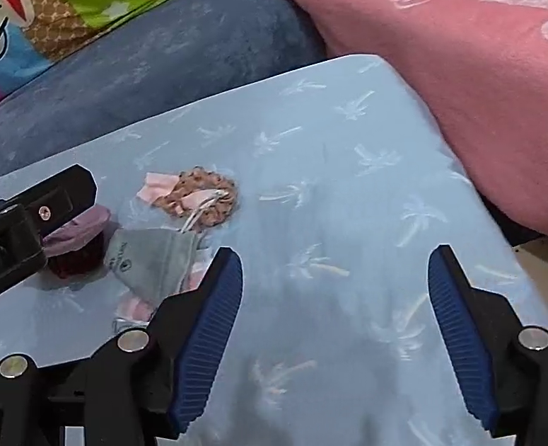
Between the surface at x=529, y=207 and the surface at x=329, y=342, the nearer to the camera turns out to be the surface at x=329, y=342.
Comparing how far the surface at x=327, y=176 and the surface at x=543, y=345 are from the camera, the nearer is the surface at x=543, y=345.
In the real scene, the surface at x=494, y=317 and the surface at x=450, y=59 are separated by 45 centimetres, point to point.
Depth-wise, of the surface at x=450, y=59 and the surface at x=494, y=317, the nearer is the surface at x=494, y=317.
Looking through the camera, the surface at x=83, y=195 is about 17 centimetres away.
The estimated distance from the surface at x=327, y=176 to the surface at x=543, y=345 is 34 centimetres.
